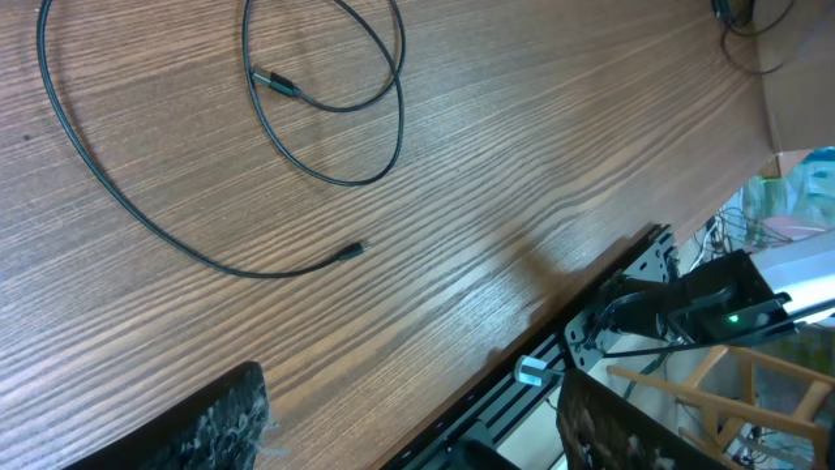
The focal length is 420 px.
Compared with the fingertips, the small plug located at column 274, row 82 sits off to the side by ten centimetres left.
The approach depth from the fingertips to the small plug located at column 274, row 82 is about twenty-five centimetres.
In the camera picture, the jaws need to travel toward the small plug located at column 274, row 82 by going up.
